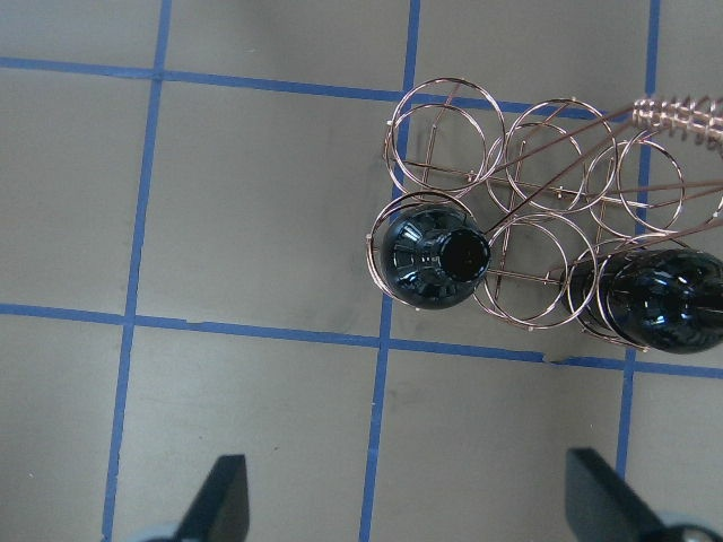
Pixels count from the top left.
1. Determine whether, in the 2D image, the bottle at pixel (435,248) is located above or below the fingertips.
above
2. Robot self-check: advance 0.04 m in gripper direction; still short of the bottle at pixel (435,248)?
yes
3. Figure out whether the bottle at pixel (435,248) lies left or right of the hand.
right
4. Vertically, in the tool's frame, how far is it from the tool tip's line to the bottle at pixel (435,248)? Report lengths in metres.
0.060 m up
